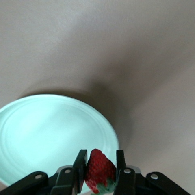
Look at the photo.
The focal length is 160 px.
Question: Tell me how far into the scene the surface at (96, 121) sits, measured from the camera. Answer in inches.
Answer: 9.4

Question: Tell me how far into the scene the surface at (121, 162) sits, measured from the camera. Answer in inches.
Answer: 5.2

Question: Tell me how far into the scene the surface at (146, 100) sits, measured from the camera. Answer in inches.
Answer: 9.5

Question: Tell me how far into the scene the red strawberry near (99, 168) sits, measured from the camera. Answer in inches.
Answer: 5.2

